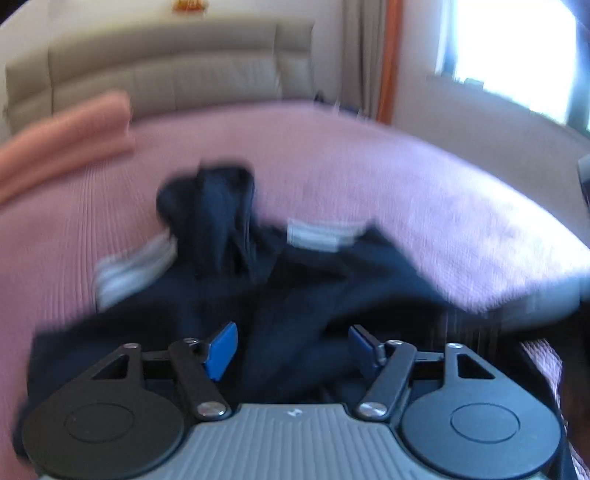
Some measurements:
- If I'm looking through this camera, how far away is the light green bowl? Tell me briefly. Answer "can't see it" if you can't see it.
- can't see it
- Give the pixel coordinates of an orange curtain. Answer "can't see it" if you can't see it.
- (x=388, y=55)
